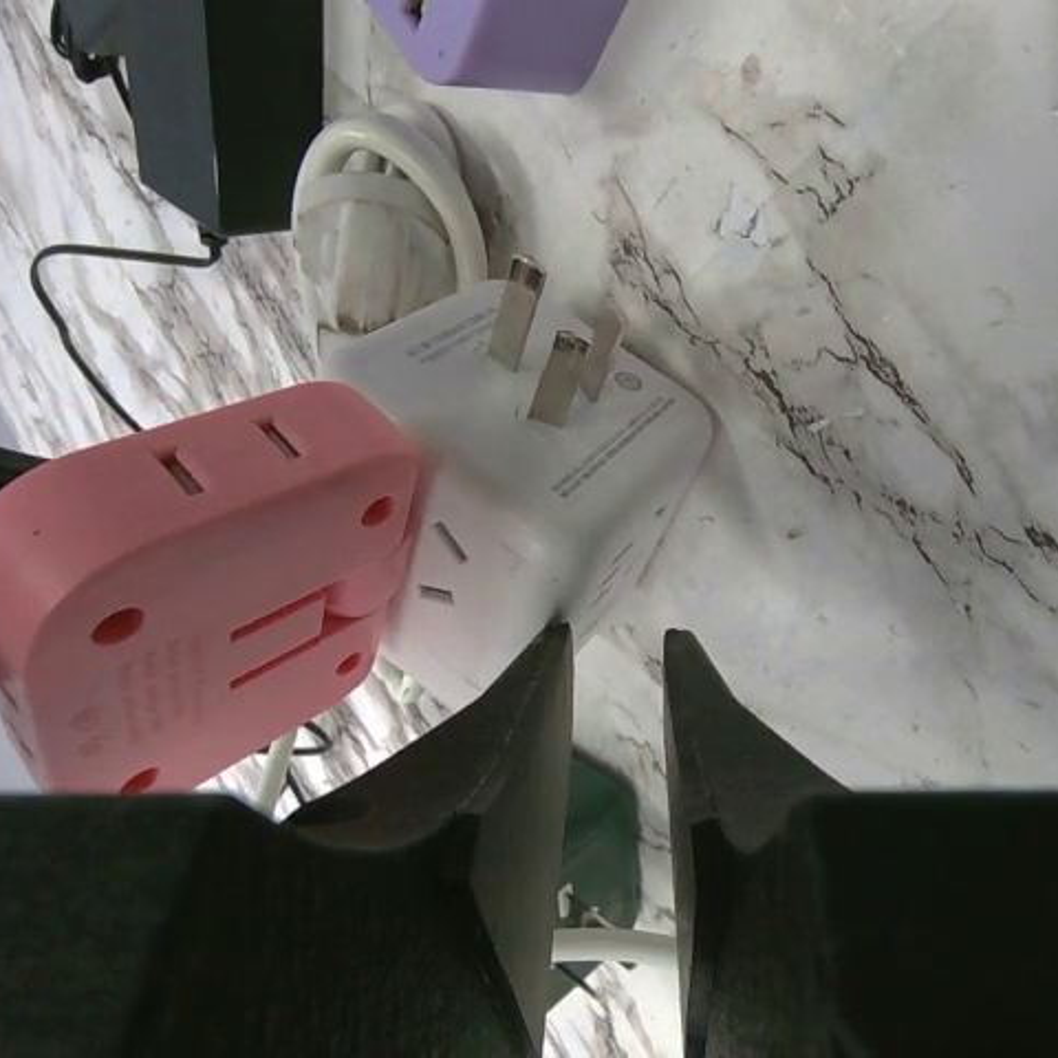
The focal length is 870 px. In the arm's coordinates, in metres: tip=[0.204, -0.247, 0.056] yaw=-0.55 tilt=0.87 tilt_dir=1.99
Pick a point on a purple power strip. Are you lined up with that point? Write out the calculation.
Purple power strip: at (521, 45)
Going straight down, the gripper lands at: (766, 572)
Error right in the picture ≈ -0.042 m
Error up in the picture ≈ 0.096 m
Picture right, in the arm's axes = (cos(yaw), sin(yaw)) = (cos(-0.55), sin(-0.55)) = (0.853, -0.523)
Picture up, in the arm's axes = (-sin(yaw), cos(yaw)) = (0.523, 0.853)
Move = error right × picture right + error up × picture up = -0.042 × (0.853, -0.523) + 0.096 × (0.523, 0.853) = (0.014, 0.104) m
Target = tip + move = (0.204, -0.247) + (0.014, 0.104) = (0.218, -0.143) m
Distance to move = √(0.014² + 0.104²) = 0.105 m
Lined up (within 0.02 m)? 0.105 ≥ 0.02, so no
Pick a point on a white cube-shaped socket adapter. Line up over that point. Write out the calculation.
White cube-shaped socket adapter: at (545, 516)
Going straight down, the gripper lands at: (766, 572)
Error right in the picture ≈ -0.005 m
Error up in the picture ≈ 0.027 m
Picture right, in the arm's axes = (cos(yaw), sin(yaw)) = (cos(-0.55), sin(-0.55)) = (0.853, -0.523)
Picture up, in the arm's axes = (-sin(yaw), cos(yaw)) = (0.523, 0.853)
Move = error right × picture right + error up × picture up = -0.005 × (0.853, -0.523) + 0.027 × (0.523, 0.853) = (0.010, 0.026) m
Target = tip + move = (0.204, -0.247) + (0.010, 0.026) = (0.214, -0.221) m
Distance to move = √(0.010² + 0.026²) = 0.028 m
Already lined up (within 0.02 m)? 0.028 ≥ 0.02, so no
